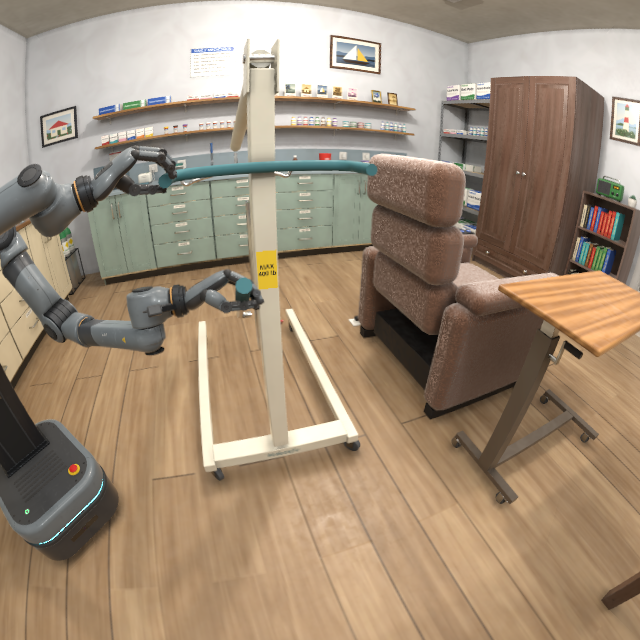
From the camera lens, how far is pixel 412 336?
166.0 centimetres

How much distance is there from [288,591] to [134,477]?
2.437ft

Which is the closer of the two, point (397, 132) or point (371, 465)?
point (371, 465)

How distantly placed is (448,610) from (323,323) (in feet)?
5.711

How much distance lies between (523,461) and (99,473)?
1650 mm

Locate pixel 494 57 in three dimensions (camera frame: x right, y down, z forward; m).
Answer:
(2.073, -3.118, 2.701)

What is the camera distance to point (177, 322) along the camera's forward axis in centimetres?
213.6

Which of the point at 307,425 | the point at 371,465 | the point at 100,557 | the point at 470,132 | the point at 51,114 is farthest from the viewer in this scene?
the point at 470,132

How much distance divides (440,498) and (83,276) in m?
3.699

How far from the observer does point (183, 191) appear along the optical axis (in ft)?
8.298

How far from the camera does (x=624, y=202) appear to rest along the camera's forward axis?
6.270 feet

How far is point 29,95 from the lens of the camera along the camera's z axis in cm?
183.6

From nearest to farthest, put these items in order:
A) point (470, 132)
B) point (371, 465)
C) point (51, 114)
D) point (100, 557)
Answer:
point (100, 557)
point (371, 465)
point (51, 114)
point (470, 132)

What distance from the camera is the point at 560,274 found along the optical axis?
8.212 ft

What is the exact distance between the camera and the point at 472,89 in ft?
9.165

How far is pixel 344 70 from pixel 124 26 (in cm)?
233.3

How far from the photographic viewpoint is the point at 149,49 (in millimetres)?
2130

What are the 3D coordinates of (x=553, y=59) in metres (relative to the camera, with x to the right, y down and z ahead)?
(2.359, -2.631, 2.028)

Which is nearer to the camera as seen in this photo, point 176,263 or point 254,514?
point 254,514

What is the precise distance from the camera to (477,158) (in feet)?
11.628

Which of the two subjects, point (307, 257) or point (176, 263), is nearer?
point (176, 263)

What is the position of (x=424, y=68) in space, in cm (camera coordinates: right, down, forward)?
(124.2, -298.9, 303.6)

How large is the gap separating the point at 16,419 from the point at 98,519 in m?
0.443
